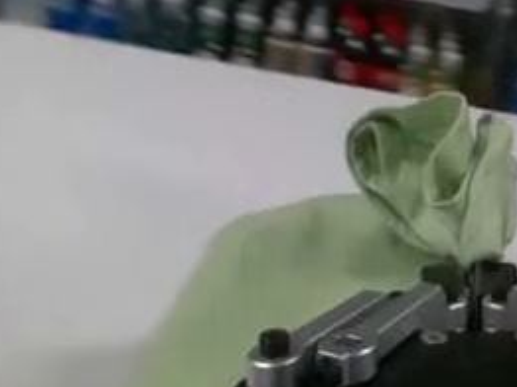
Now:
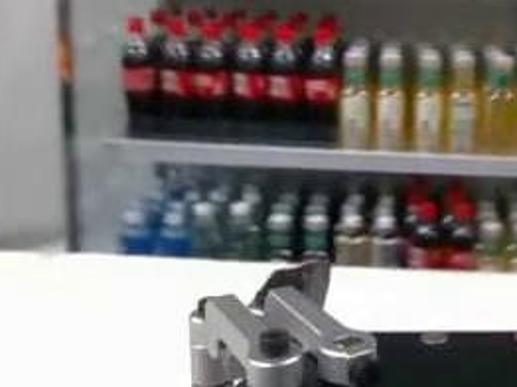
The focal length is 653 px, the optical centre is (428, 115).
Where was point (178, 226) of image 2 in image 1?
[106, 5]
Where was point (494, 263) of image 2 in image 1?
[418, 86]
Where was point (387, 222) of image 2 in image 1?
[320, 31]
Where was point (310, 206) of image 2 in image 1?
[244, 4]
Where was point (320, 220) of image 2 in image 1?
[253, 20]
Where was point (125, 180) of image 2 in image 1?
out of view
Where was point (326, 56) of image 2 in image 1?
out of view
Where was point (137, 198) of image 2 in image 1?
out of view
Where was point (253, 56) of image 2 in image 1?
out of view
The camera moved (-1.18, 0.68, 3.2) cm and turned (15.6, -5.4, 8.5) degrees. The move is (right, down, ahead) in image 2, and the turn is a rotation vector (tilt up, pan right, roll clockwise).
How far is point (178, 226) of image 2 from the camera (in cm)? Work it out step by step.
In image 1: (106, 5)
Lens distortion: small
Without the rotation = (106, 5) rotated by (-15.6, 5.4, -8.5) degrees = (180, 227)
Shift in x = 180 - 178 = 2 px, too small to triangulate
Depth by eye ≈ 130.0 cm
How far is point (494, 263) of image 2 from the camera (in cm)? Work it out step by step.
In image 1: (418, 86)
Lens distortion: small
Without the rotation = (418, 86) rotated by (-15.6, 5.4, -8.5) degrees = (490, 263)
Shift in x = 490 - 494 = -4 px, too small to triangulate
Depth by eye ≈ 134.0 cm
